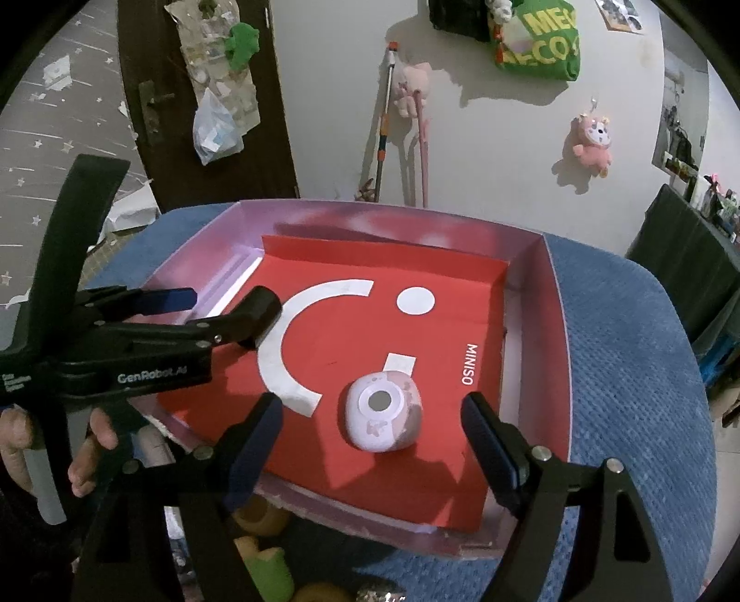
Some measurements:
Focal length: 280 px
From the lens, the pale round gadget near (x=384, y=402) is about 158 millimetres away.
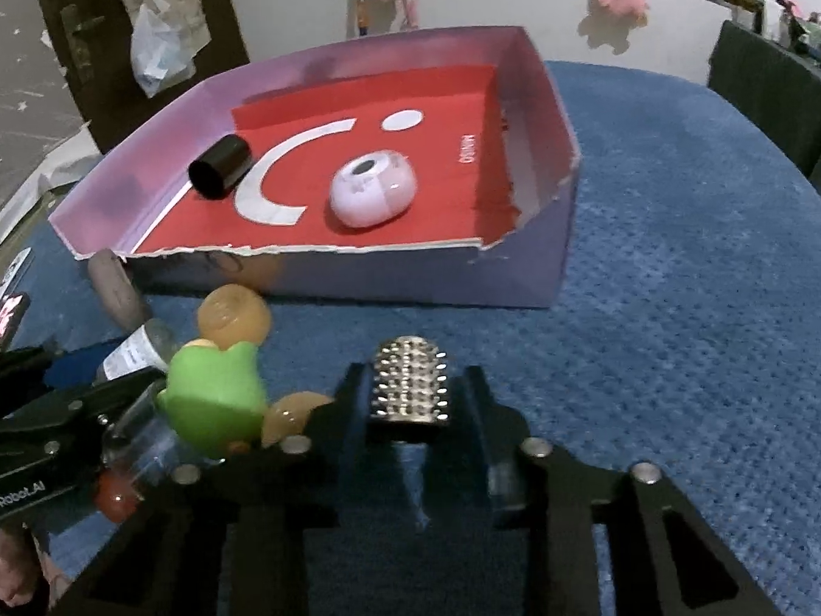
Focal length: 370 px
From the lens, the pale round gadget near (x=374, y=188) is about 175 millimetres away.
